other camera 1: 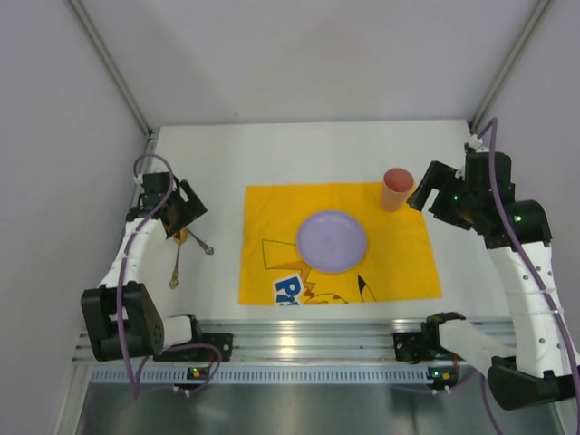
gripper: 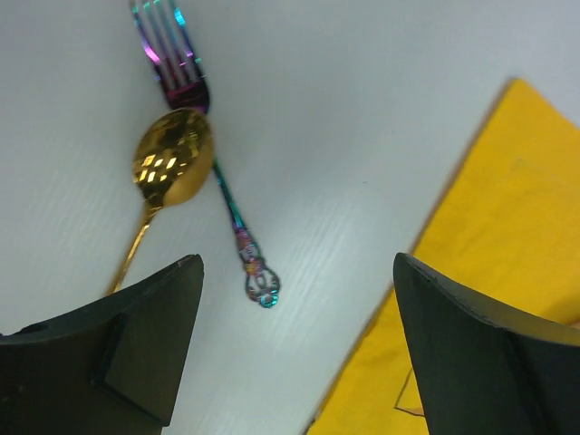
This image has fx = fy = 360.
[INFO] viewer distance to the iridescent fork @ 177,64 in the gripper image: 0.203 m
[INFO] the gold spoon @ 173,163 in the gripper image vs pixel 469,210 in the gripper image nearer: the gold spoon @ 173,163 in the gripper image
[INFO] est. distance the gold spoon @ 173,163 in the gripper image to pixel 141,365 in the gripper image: 0.124 m
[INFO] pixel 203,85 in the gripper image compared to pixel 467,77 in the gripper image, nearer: pixel 203,85 in the gripper image
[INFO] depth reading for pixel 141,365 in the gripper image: 0.093 m
